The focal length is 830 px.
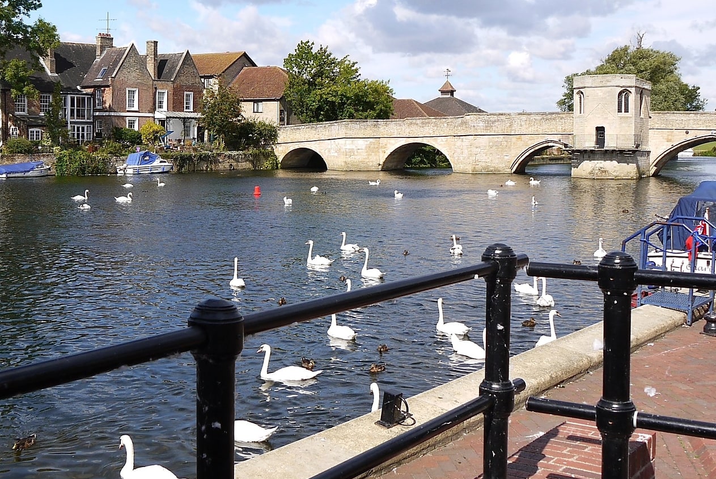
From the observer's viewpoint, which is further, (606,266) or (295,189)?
(295,189)

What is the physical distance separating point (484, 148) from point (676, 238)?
50.4m

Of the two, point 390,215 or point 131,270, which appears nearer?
point 131,270

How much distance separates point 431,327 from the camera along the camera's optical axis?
16557mm

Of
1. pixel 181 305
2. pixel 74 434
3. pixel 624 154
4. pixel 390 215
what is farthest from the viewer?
pixel 624 154

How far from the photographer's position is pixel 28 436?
10220mm

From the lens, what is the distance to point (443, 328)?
15.6 meters

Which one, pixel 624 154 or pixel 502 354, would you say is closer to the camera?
pixel 502 354

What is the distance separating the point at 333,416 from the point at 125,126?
70.5m

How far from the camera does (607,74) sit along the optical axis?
69.5 m

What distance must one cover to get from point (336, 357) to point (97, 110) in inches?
2660

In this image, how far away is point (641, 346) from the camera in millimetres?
9923

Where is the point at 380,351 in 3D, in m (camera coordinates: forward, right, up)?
(14.50, 0.36, -1.91)

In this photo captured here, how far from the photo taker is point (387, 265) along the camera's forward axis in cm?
2451

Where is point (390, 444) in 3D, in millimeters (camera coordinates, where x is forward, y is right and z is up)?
(2925, 106, -702)

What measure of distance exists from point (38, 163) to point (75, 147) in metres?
8.21

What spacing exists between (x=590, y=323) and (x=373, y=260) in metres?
9.09

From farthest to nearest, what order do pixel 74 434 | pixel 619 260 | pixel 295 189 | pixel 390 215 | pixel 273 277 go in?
pixel 295 189 > pixel 390 215 > pixel 273 277 > pixel 74 434 > pixel 619 260

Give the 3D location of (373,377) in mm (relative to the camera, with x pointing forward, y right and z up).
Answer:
(13165, 229, -2146)

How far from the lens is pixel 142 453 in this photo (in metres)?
9.96

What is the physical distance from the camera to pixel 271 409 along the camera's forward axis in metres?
11.7

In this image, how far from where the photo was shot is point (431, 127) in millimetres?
73402

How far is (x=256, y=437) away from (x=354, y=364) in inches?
160
